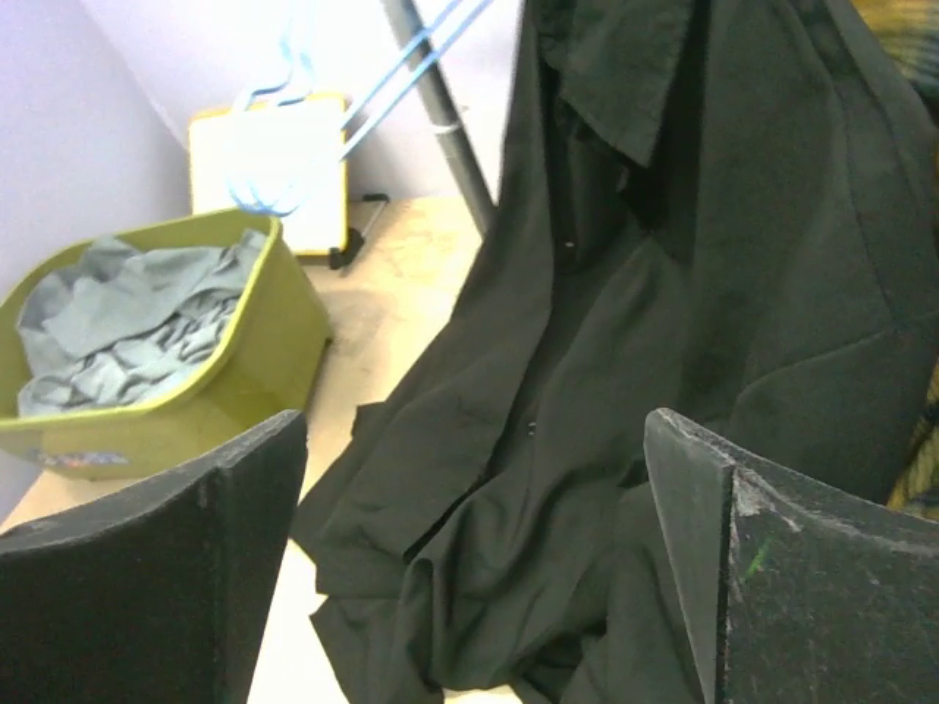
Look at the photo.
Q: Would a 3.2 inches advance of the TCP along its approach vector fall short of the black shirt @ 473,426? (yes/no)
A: yes
